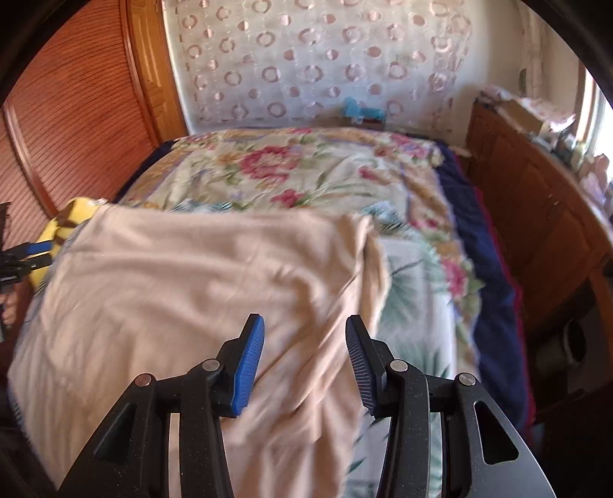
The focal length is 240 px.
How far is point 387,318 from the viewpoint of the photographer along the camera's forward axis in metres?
0.232

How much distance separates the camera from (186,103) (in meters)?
1.596

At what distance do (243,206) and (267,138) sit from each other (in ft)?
1.802

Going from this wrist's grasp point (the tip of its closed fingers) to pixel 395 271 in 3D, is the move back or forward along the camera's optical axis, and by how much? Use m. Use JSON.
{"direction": "forward", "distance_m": 0.139}

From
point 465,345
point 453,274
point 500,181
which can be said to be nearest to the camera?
point 465,345

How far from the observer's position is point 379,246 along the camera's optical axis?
0.903 ft

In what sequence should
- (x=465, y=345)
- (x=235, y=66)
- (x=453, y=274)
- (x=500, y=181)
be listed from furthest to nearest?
(x=235, y=66), (x=500, y=181), (x=453, y=274), (x=465, y=345)

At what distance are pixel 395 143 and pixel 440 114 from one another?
2.881ft

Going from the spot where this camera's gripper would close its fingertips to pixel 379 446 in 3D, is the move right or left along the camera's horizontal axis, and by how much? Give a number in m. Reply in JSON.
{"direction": "right", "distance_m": 0.065}

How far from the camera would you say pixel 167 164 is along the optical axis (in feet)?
3.085

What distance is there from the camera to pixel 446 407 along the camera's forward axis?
0.211 ft

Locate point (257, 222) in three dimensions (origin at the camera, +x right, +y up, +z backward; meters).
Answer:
(-0.061, 0.054, -0.310)

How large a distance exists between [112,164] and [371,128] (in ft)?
5.172

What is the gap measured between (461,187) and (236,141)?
3.592 ft

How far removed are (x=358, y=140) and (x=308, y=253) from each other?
975mm

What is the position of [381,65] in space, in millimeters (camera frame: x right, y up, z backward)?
(553, 1408, -1204)

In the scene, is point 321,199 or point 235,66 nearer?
point 321,199

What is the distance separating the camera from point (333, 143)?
1.021 meters

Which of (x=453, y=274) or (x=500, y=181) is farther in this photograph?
(x=500, y=181)

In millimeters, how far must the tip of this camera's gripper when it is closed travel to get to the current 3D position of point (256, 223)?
210

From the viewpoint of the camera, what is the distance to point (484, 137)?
114.4 centimetres

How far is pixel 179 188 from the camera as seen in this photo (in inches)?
33.35

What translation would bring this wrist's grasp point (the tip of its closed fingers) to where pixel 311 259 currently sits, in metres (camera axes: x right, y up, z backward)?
(0.008, 0.040, -0.149)

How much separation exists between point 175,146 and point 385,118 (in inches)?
56.69

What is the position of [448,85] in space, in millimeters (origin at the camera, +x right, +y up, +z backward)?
(1055, 1301, -1143)

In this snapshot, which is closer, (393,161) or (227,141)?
(393,161)

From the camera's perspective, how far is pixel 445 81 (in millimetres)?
1124
